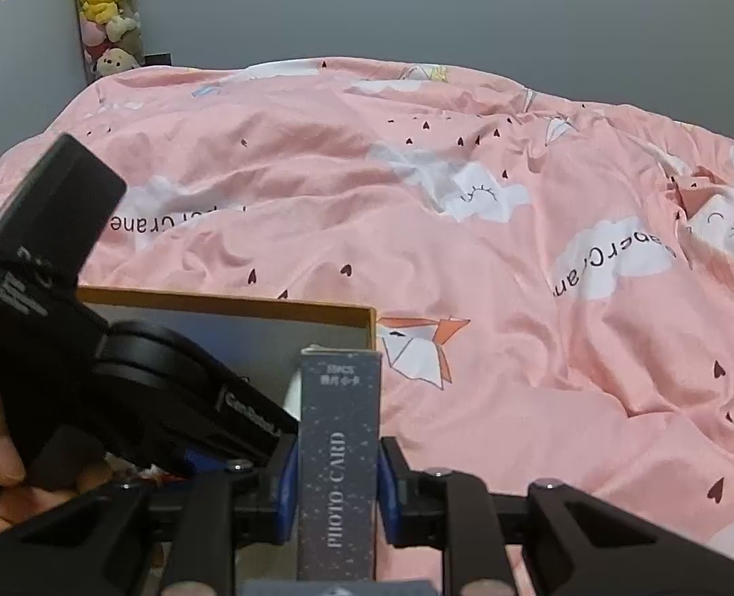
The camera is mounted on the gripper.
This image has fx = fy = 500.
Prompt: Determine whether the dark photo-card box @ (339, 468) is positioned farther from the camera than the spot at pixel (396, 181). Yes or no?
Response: no

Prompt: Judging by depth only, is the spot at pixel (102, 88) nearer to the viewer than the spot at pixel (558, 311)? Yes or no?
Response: no

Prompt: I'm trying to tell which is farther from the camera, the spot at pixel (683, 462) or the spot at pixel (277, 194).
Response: the spot at pixel (277, 194)

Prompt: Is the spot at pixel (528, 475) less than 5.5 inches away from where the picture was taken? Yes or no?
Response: no

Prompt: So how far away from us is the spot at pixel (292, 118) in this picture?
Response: about 25.0 inches

